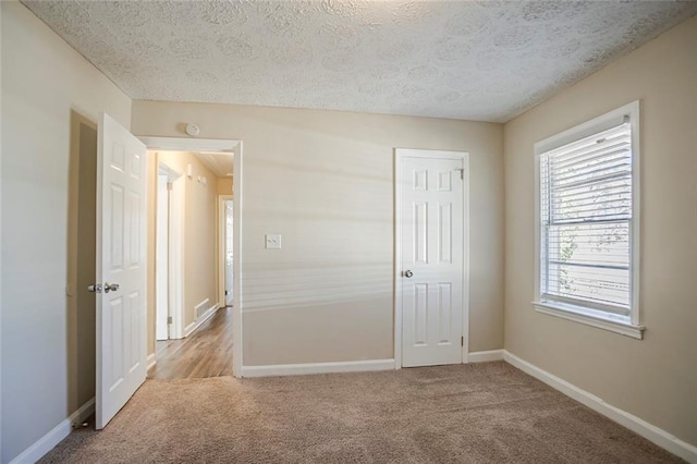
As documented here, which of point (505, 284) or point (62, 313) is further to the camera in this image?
point (505, 284)

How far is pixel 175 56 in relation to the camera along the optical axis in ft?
7.28

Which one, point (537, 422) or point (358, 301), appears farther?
point (358, 301)

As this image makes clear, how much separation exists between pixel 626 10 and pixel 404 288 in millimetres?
2417

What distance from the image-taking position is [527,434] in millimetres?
2143

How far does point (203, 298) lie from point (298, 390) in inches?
120

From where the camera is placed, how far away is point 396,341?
3.22 m

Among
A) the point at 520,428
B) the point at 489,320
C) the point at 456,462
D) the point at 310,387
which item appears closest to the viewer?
the point at 456,462

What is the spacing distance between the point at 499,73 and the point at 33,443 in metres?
3.63

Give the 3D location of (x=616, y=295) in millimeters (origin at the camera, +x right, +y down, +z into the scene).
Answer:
(1816, 431, 2309)

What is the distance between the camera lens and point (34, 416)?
6.04ft

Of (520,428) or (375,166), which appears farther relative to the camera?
(375,166)

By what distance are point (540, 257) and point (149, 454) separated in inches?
124

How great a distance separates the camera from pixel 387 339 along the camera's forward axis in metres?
3.22

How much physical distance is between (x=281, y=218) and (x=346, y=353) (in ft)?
4.53

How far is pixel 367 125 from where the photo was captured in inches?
127

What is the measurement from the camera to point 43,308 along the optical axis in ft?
6.29

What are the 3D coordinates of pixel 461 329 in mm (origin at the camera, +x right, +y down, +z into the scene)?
(1110, 960, 3361)

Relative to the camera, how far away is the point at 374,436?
83.2 inches

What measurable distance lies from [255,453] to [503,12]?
9.05 feet

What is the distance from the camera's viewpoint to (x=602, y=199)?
7.85 ft

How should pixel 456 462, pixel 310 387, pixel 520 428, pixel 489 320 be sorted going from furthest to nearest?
1. pixel 489 320
2. pixel 310 387
3. pixel 520 428
4. pixel 456 462

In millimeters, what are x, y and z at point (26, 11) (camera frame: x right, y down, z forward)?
(-1676, -1148, 1777)
